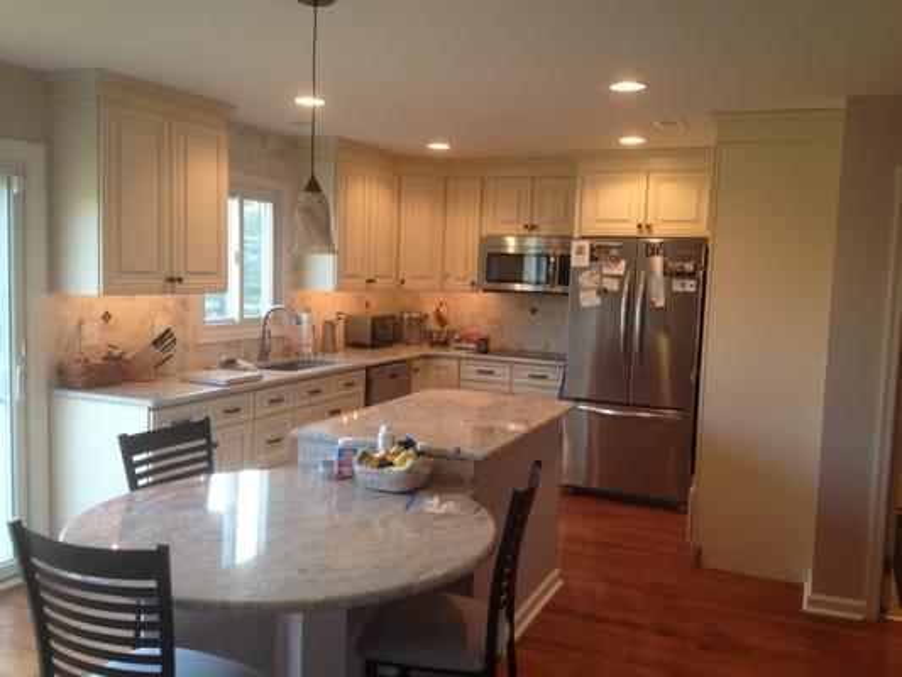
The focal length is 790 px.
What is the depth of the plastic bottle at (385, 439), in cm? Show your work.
Endpoints: (386, 423), (384, 451)
Physical size ≈ 9.7 cm
Size in pixels = √((386 − 384)² + (451 − 423)²) = 28 px
Depth = focal length × physical size ÷ size in pixels = 790 × 9.7 ÷ 28 = 273.7 cm
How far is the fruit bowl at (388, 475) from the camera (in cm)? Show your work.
Endpoints: (355, 480), (432, 471)
Physical size ≈ 25.1 cm
Size in pixels = √((432 − 355)² + (480 − 471)²) = 78 px
Depth = focal length × physical size ÷ size in pixels = 790 × 25.1 ÷ 78 = 254.2 cm
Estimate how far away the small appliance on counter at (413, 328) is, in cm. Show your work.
Endpoints: (413, 311), (413, 344)
Physical size ≈ 27.5 cm
Size in pixels = 344 − 311 = 33 px
Depth = focal length × physical size ÷ size in pixels = 790 × 27.5 ÷ 33 = 658.3 cm
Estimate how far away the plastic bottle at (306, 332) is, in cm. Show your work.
Endpoints: (306, 309), (306, 356)
Physical size ≈ 32.9 cm
Size in pixels = 356 − 309 = 47 px
Depth = focal length × physical size ÷ size in pixels = 790 × 32.9 ÷ 47 = 553.0 cm
